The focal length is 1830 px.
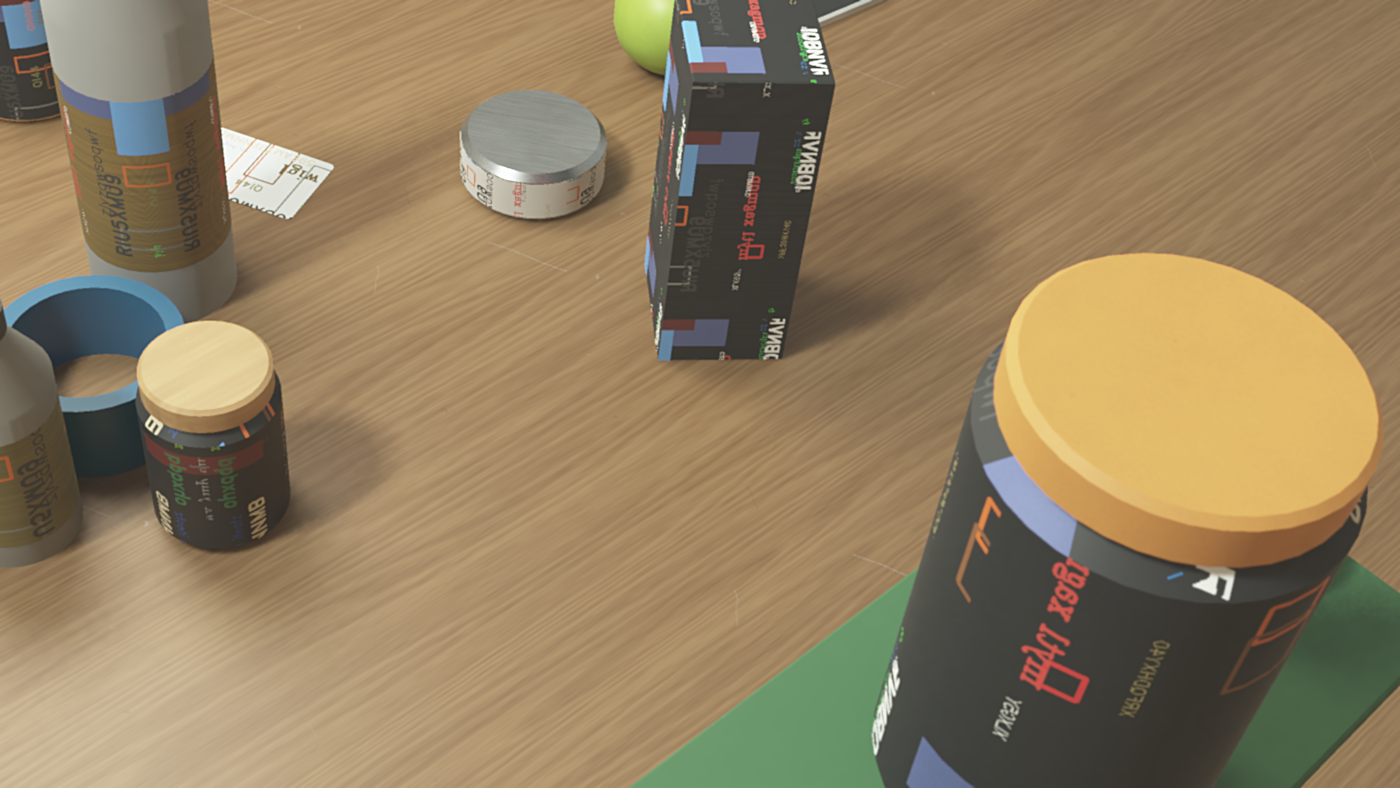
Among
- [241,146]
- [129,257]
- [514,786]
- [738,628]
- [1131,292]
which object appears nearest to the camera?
[1131,292]

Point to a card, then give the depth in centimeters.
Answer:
[270,175], 106.7 centimeters

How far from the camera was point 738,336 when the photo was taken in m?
0.990

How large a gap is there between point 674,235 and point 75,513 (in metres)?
0.321

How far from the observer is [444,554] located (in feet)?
2.926

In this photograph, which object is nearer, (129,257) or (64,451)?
(64,451)

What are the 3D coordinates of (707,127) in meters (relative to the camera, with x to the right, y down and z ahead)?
(0.004, -0.128, 0.882)

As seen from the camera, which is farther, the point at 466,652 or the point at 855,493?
the point at 855,493

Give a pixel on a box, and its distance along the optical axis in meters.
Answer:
[735,175], 0.906 meters

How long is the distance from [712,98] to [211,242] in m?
0.281

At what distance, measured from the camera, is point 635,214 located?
1.078 metres

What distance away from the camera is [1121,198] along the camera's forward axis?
1.136 m

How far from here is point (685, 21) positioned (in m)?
0.892

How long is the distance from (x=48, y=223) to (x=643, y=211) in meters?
0.335

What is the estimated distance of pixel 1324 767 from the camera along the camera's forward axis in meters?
0.860

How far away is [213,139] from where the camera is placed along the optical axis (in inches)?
36.20

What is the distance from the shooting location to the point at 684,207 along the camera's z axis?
0.918 meters

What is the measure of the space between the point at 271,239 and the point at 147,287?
0.115 meters

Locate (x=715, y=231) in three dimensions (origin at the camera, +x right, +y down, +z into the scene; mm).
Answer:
(8, -83, 932)
